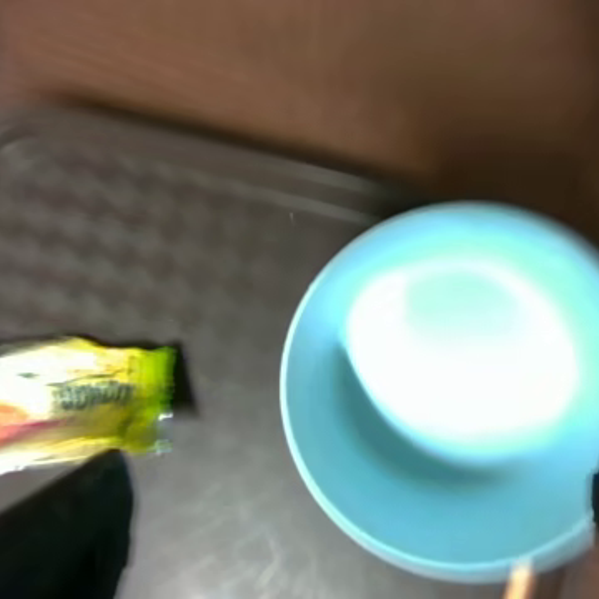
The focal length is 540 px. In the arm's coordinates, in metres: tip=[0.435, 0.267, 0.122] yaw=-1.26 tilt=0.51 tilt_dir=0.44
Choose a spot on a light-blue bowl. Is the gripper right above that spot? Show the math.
Light-blue bowl: pixel (453, 521)
Spot straight below the gripper: (378, 405)
Error right in the image ~ 0.029 m
Error up in the image ~ -0.040 m
Image right, in the arm's axes = (cos(yaw), sin(yaw)) = (cos(-1.26), sin(-1.26)) = (0.306, -0.952)
Image up, in the arm's axes = (-sin(yaw), cos(yaw)) = (0.952, 0.306)
Move = error right * image right + error up * image up = 0.029 * (0.306, -0.952) + (-0.040) * (0.952, 0.306) = (-0.029, -0.040) m
Target = tip + move = (0.435, 0.267) + (-0.029, -0.040) = (0.406, 0.227) m
Length of the move = sqrt((-0.029)**2 + (-0.040)**2) = 0.049 m
Lined up (within 0.02 m)? 0.049 >= 0.02, so no
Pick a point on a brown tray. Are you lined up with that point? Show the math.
Brown tray: pixel (128, 230)
Spot straight below the gripper: (378, 405)
Error right in the image ~ -0.108 m
Error up in the image ~ 0.073 m
Image right, in the arm's axes = (cos(yaw), sin(yaw)) = (cos(-1.26), sin(-1.26)) = (0.306, -0.952)
Image up, in the arm's axes = (-sin(yaw), cos(yaw)) = (0.952, 0.306)
Move = error right * image right + error up * image up = -0.108 * (0.306, -0.952) + 0.073 * (0.952, 0.306) = (0.036, 0.125) m
Target = tip + move = (0.435, 0.267) + (0.036, 0.125) = (0.471, 0.392) m
Length of the move = sqrt(0.036**2 + 0.125**2) = 0.130 m
Lined up (within 0.02 m)? 0.130 >= 0.02, so no
